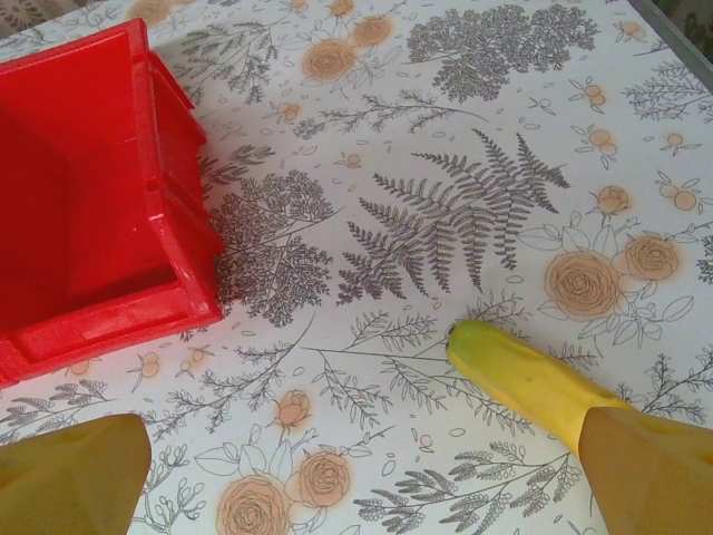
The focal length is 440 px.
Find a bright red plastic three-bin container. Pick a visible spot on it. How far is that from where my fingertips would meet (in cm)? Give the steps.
Where the fingertips would meet: at (365, 433), depth ≈ 9.3 cm
Bright red plastic three-bin container: at (99, 201), depth ≈ 30.8 cm
Ahead = object depth - fingertip depth = 30.8 - 9.3 = 21.5 cm
Right of the fingertips ≈ -18.7 cm
Down from the fingertips ≈ -8.3 cm
Distance = sqrt(ahead^2 + right^2 + down^2) = sqrt(21.5^2 + (-18.7)^2 + (-8.3)^2) = 29.7 cm
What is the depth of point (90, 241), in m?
0.30
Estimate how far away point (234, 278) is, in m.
0.27
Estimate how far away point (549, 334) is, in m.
0.23
